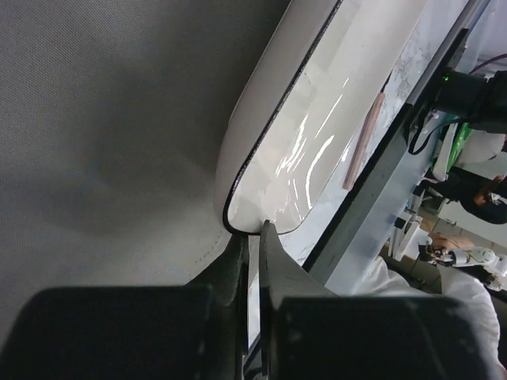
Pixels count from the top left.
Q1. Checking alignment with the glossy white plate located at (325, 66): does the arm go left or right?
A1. My answer: right.

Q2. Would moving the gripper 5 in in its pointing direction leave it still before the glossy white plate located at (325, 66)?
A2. no

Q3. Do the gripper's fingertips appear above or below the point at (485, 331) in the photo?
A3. In the photo, the gripper's fingertips are above the point at (485, 331).

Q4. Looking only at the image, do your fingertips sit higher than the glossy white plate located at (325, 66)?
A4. No.

